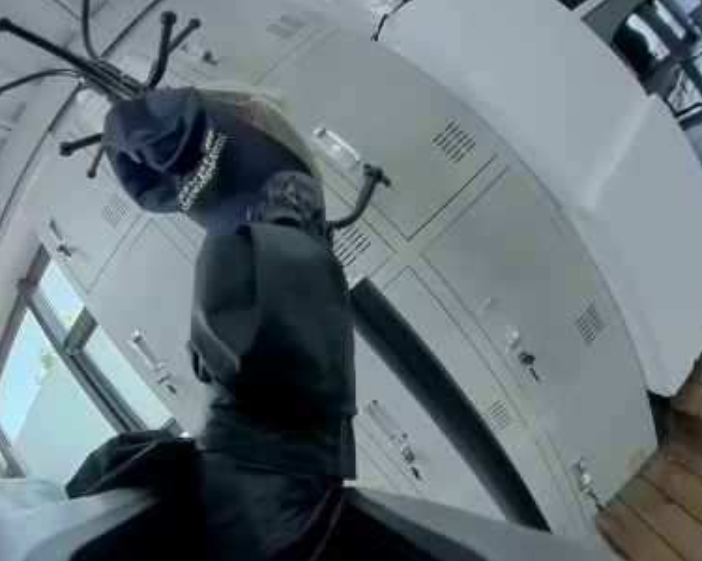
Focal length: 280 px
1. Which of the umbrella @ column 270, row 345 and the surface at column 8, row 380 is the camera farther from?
The surface at column 8, row 380.
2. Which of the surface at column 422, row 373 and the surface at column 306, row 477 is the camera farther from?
The surface at column 422, row 373.
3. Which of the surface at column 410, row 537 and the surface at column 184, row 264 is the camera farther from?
The surface at column 184, row 264.
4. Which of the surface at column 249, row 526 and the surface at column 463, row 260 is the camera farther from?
The surface at column 463, row 260.
